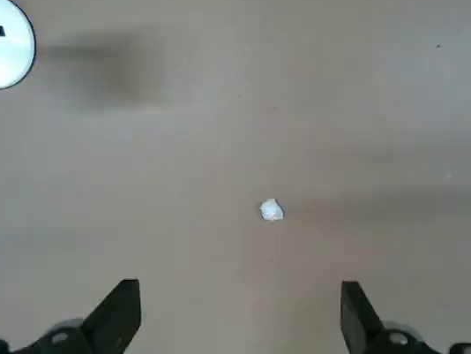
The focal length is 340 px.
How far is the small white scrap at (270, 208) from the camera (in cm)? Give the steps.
Actual size ≈ 3.4 cm
Edges: (268, 198), (274, 220)
Apparent size = √((274 − 268)² + (220 − 198)²) = 23 px
Depth = focal length × actual size / apparent size = 340 × 3.4 / 23 = 50.3 cm
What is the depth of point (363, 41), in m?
0.495
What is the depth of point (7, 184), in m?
0.554
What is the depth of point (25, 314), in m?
0.590
